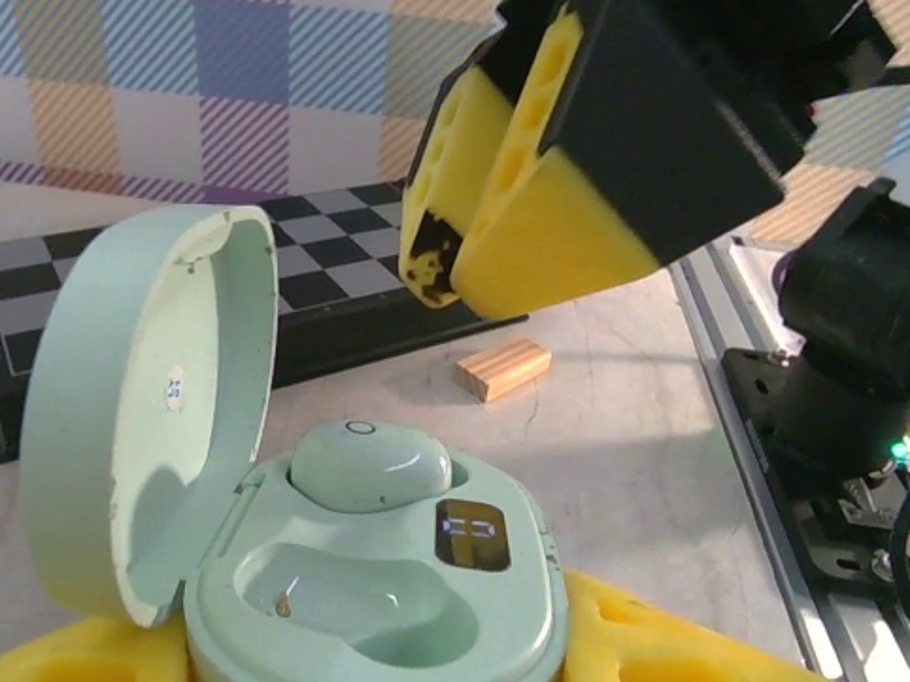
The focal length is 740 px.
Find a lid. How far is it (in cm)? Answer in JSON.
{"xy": [184, 439], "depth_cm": 9.5}
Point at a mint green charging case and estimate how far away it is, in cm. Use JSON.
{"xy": [369, 667], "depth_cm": 6.3}
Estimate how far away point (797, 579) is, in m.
0.355
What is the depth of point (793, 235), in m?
0.678
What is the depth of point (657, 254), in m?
0.148
